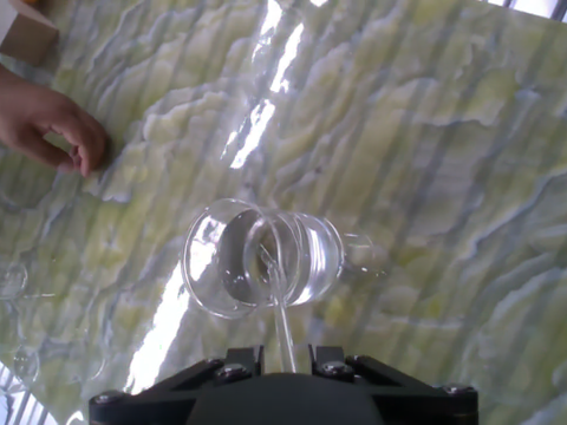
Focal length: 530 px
How far does point <373, 83> lie from the point of view of this shot? Answer in centimetres. No need to be exact. Digits only.
Answer: 49
Give me the direct distance from point <226, 169> to point <44, 37>. Answer in centimetres. No need to be exact. Digits only.
Answer: 35
Quick check: how far is point <373, 83> from point <36, 231>? Answer in centimetres. No need to be exact. Digits only.
Answer: 49
I'm wondering how far point <6, 227> is from point <187, 222>. Answer in centimetres. No need to be exact. Digits only.
Answer: 32
depth of point <6, 227> relative to point <302, 67>, how much more
Answer in centimetres. No need to be exact. Digits only.
Answer: 21
Find how much deeper point <36, 231> is than point <226, 169> in this image. Answer in centimetres. No need to be exact. Digits only.
Answer: 15
Which one is more distant from the lens: point <44, 37> or point <187, 222>?
Answer: point <44, 37>
